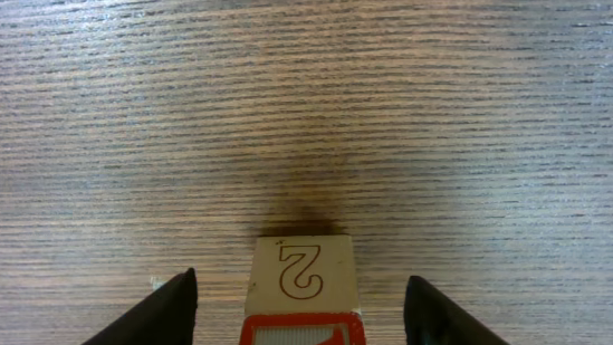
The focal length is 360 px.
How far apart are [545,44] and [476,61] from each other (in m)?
0.017

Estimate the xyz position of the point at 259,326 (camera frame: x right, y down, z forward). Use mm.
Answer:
(-12, 38, 90)

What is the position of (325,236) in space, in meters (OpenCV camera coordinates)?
(0.006, 0.020, 0.118)

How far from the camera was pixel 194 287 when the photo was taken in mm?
95

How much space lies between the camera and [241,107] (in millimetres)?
96

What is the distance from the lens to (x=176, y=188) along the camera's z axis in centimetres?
11.0

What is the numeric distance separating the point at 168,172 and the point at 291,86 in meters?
0.045

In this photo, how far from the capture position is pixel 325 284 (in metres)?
0.099

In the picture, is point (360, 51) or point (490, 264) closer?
point (360, 51)

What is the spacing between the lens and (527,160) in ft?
0.342

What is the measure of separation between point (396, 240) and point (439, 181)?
2.5 cm

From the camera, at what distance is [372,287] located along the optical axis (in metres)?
0.132

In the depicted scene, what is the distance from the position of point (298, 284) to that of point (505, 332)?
0.098 metres

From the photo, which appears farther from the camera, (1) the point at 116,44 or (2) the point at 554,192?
(2) the point at 554,192

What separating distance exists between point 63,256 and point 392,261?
0.114m

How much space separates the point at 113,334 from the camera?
6.3cm

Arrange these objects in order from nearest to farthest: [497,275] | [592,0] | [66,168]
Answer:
[592,0]
[66,168]
[497,275]

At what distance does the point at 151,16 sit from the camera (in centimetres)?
8.4

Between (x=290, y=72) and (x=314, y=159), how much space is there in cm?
2.6

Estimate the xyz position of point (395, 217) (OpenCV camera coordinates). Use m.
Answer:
(0.028, 0.014, 0.115)

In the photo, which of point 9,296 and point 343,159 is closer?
point 343,159

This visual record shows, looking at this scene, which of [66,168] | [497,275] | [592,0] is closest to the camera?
[592,0]

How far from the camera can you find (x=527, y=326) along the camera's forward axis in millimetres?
143
